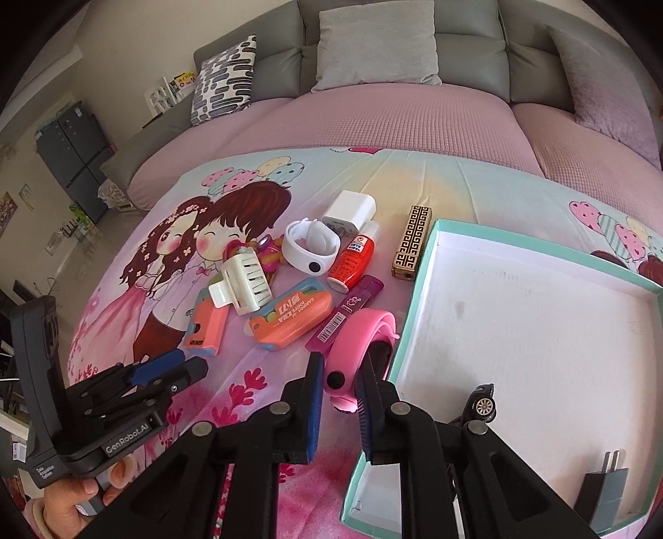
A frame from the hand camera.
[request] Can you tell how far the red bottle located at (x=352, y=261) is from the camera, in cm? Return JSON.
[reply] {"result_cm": 21.4}
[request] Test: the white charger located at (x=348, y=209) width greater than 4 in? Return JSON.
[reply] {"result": false}
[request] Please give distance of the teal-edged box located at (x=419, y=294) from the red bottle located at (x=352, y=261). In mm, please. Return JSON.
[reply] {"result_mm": 67}
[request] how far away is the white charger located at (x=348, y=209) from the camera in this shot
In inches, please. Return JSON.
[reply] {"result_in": 9.4}
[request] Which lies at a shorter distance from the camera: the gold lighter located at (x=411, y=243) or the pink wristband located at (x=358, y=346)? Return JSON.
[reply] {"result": "pink wristband"}
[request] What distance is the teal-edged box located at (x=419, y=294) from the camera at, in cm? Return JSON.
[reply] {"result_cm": 17.4}
